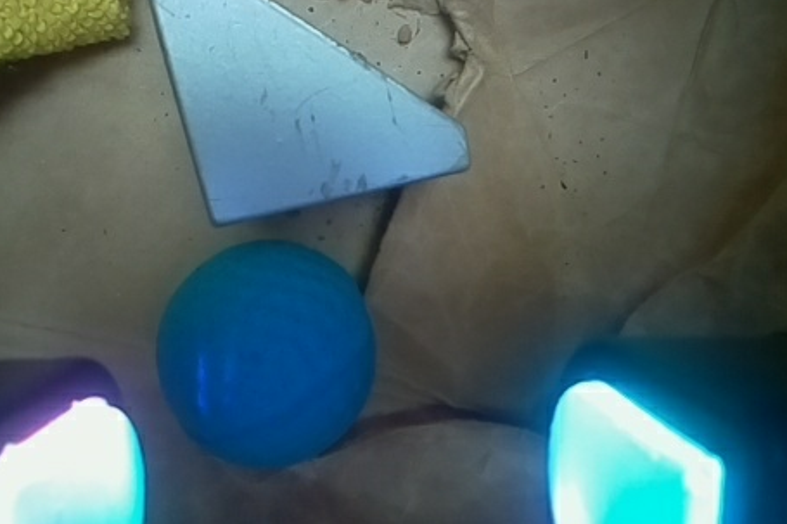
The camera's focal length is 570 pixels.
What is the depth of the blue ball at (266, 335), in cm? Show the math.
Physical size ≈ 4.0 cm
Edges: (266, 241), (266, 467)
Apparent size = 467 - 241 = 226 px
Distance = focal length * physical size / apparent size = 570 * 4.0 / 226 = 10.1 cm
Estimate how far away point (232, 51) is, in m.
0.088
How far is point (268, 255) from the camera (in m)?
0.105
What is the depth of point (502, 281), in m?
0.120
